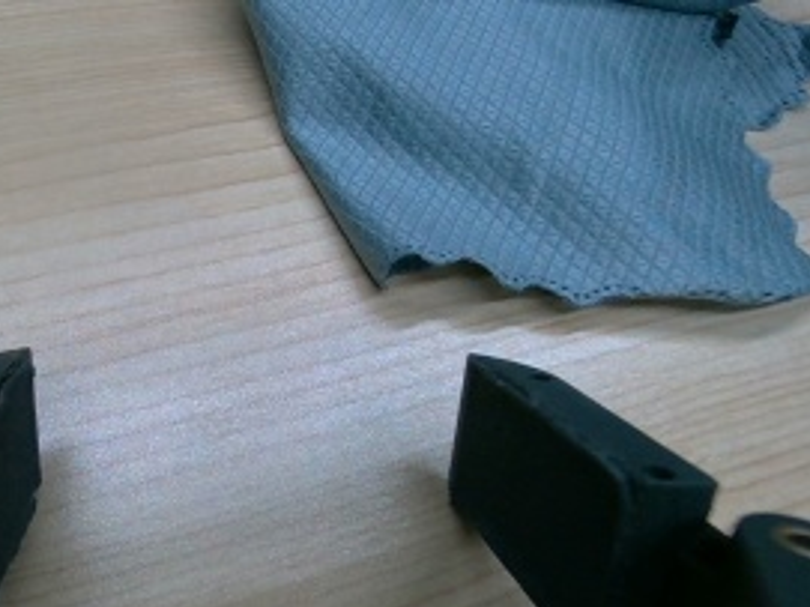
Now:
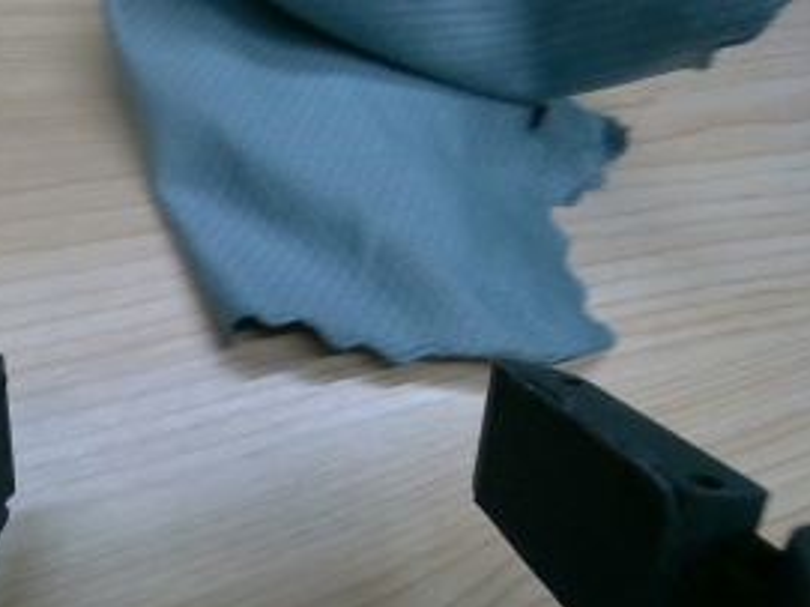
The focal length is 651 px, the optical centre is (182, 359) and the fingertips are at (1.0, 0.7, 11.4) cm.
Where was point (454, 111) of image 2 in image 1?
[622, 27]
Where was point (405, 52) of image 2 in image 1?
out of view
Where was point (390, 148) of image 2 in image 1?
[553, 70]
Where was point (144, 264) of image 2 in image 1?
[283, 207]
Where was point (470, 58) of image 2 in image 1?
out of view
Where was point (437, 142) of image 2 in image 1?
[606, 61]
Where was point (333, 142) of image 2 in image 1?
[487, 66]
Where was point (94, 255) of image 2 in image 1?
[228, 199]
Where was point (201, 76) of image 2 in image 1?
[336, 4]
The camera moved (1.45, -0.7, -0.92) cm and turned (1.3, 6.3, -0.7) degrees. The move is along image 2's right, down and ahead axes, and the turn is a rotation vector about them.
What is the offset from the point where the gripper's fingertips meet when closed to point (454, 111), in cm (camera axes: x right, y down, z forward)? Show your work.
In image 1: (622, 27)
Lens distortion: small
Corrected for the turn = (622, 27) rotated by (-1.3, -6.3, 0.7) degrees = (524, 70)
Parallax in x = 524 - 454 = 70 px
Pixels from centre = 524 - 182 = 342 px
Depth = (focal length * move right - pixels from centre * move ahead) / parallax = (651 * 1.45 - 342 * (-0.92)) / 70 = (943.95 - (-314.64)) / 70 = 1258.59 / 70 = 18.0 cm
Right of the camera = (x - centre x) * depth / focal length = (454 - 182) * 18.0 / 651 = 7.5 cm
Down from the camera = (y - centre y) * depth / focal length = (111 - 359) * 18.0 / 651 = -6.9 cm
From the fingertips = (right, down, depth) - fingertips = (7.5, -6.9, 18.0) - (1.0, 0.7, 11.4) = (6.5, -7.6, 6.6) cm
Between the fingers? no
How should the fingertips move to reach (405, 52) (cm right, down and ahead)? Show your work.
In image 1: out of view, so can't triangulate
Depth: about 16.8 cm
Right of the camera = (x - centre x) * depth / focal length = (405 - 182) * 16.8 / 651 = 5.8 cm
Down from the camera = (y - centre y) * depth / focal length = (52 - 359) * 16.8 / 651 = -7.9 cm
From the fingertips = (right, down, depth) - fingertips = (5.8, -7.9, 16.8) - (1.0, 0.7, 11.4) = (4.8, -8.6, 5.4) cm
Between the fingers? no
